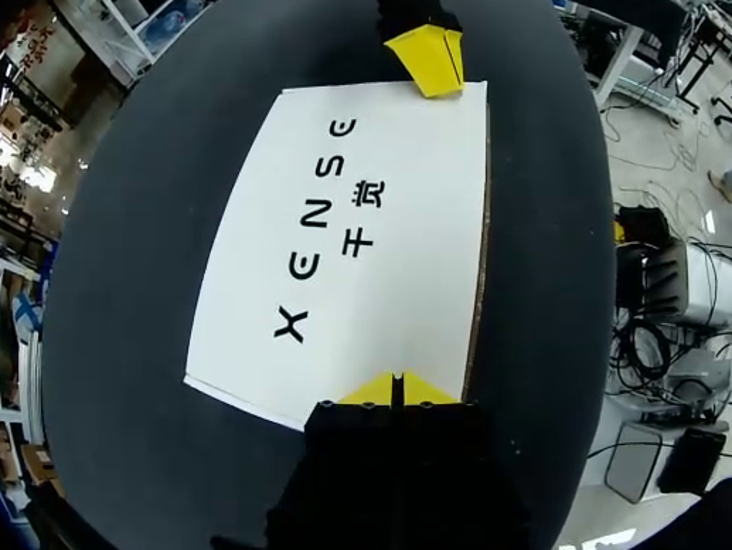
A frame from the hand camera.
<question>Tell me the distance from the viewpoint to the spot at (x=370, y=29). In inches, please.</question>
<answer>~9.3 inches.</answer>
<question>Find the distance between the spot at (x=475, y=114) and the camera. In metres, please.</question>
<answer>~0.138 metres.</answer>
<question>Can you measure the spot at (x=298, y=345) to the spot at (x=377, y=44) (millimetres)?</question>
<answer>~273 millimetres.</answer>
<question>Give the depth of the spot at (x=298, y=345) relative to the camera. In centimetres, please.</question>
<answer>~12.2 centimetres.</answer>
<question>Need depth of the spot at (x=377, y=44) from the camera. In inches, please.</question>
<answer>~8.9 inches.</answer>
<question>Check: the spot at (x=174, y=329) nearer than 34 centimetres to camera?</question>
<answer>Yep.</answer>
